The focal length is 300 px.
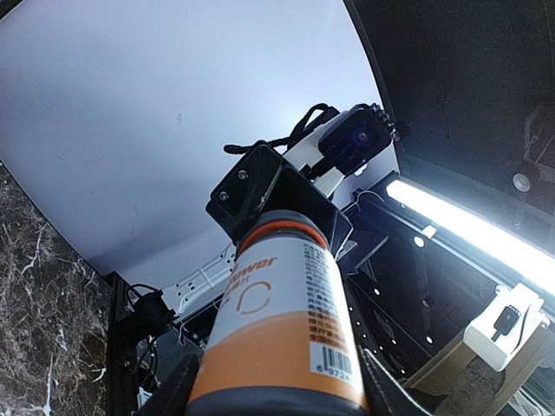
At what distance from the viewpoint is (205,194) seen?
0.759m

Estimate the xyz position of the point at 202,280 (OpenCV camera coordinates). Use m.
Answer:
(-0.136, 0.143, 0.581)

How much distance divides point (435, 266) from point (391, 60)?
9.181 feet

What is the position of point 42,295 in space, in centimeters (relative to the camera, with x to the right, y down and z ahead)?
(-40.1, 15.1, 40.3)

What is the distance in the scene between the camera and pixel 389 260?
466.7 cm

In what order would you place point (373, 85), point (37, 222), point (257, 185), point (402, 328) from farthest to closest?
point (402, 328), point (373, 85), point (37, 222), point (257, 185)

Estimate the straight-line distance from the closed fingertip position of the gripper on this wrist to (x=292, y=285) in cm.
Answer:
3.0

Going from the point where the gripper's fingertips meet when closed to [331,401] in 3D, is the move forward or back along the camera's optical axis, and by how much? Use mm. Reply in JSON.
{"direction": "back", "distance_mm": 36}

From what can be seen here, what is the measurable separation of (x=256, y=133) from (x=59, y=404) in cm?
70.8

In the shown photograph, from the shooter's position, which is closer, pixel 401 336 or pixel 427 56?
pixel 427 56

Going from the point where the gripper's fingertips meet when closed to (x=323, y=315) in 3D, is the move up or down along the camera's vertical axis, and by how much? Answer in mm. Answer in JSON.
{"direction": "up", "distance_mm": 23}

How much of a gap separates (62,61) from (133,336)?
2.063 feet

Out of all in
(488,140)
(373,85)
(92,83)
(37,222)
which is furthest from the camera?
(488,140)

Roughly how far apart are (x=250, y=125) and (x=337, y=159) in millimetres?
555

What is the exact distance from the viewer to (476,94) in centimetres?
216.1

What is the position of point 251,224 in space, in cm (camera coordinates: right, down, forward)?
(-1.0, 0.8, 16.2)

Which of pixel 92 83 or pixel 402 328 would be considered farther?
pixel 402 328

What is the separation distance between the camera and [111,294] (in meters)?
0.645

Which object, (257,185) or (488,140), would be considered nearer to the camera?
(257,185)

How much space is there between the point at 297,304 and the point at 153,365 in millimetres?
663

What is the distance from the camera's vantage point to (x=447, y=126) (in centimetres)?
274.9

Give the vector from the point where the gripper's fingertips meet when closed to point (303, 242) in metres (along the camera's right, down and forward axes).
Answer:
(0.011, -0.040, 0.031)

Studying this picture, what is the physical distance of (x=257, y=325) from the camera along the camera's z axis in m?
0.078

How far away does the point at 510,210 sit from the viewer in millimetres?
2175

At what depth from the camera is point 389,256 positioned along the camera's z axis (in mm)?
4626

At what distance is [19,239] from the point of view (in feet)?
1.377

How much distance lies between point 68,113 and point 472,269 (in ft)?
3.186
